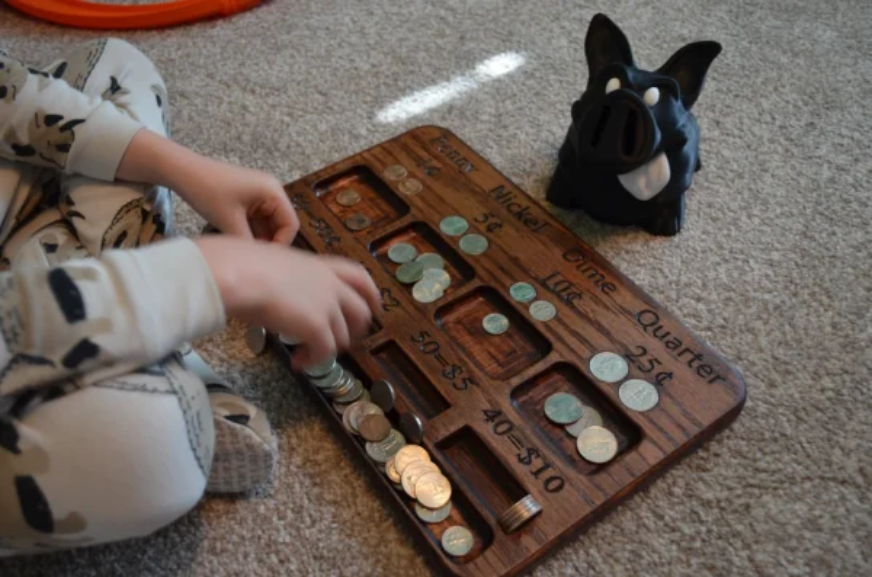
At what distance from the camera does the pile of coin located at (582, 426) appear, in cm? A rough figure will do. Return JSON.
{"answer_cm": 76}
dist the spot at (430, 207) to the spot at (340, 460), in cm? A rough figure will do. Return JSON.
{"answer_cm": 20}
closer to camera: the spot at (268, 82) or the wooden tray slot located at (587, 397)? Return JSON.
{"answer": "wooden tray slot located at (587, 397)"}
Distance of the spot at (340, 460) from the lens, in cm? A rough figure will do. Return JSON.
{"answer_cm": 76}
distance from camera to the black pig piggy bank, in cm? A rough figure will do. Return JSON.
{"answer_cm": 81}
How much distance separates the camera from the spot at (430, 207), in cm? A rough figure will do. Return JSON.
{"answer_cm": 87}
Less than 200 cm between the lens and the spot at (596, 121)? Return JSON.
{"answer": true}
